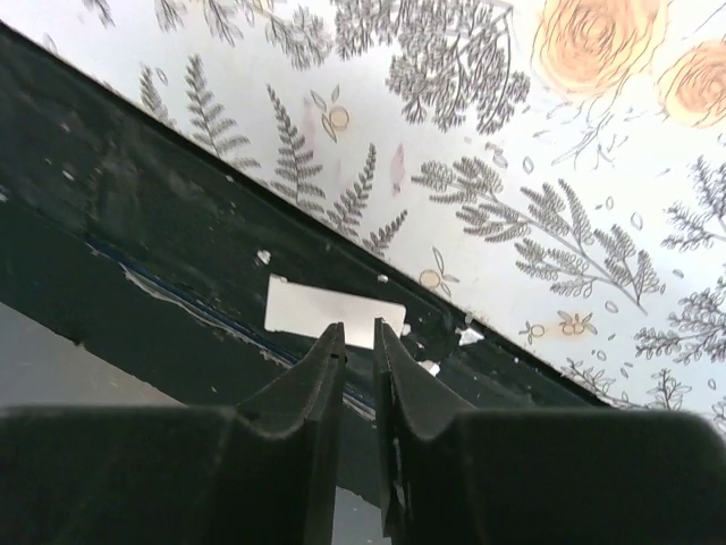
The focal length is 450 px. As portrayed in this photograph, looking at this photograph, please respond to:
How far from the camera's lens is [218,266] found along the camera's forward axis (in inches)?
7.77

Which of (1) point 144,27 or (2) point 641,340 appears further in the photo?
(2) point 641,340

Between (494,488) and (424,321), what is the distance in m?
0.167

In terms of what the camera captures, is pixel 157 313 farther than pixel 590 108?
Yes

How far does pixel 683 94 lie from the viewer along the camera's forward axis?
149mm

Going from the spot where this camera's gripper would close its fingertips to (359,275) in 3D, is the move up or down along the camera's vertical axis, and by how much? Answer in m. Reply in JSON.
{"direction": "up", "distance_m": 0.020}

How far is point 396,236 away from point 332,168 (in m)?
0.037

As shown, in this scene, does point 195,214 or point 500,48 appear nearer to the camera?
point 500,48

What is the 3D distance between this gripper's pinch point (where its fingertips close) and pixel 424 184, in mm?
64

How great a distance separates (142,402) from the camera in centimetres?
23.1

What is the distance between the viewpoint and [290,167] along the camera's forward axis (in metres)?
0.173

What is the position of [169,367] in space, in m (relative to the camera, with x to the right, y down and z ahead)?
(-0.096, 0.044, 0.219)

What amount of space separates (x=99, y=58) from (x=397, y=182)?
0.121 m

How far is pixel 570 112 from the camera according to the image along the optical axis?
0.509 ft

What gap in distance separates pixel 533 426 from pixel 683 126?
167 millimetres

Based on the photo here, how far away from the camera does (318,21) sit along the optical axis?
152mm

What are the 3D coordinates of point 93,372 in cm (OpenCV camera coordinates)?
(-13.9, 4.9, 22.7)

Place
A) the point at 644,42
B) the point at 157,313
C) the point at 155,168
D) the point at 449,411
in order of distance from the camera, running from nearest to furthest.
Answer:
the point at 449,411 < the point at 644,42 < the point at 155,168 < the point at 157,313

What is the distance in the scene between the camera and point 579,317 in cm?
18.6

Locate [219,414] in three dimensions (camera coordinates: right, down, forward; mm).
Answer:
(-11, 11, 35)

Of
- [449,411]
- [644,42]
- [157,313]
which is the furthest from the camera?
[157,313]

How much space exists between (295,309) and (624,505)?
0.178 metres

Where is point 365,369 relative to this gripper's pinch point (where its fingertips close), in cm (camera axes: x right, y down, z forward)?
(0.3, 2.4, 6.1)

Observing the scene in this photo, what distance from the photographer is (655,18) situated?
142 mm

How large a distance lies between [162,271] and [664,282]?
21.3 centimetres

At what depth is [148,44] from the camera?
161 mm

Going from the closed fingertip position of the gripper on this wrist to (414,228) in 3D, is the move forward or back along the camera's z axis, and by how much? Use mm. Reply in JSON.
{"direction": "forward", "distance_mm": 29}
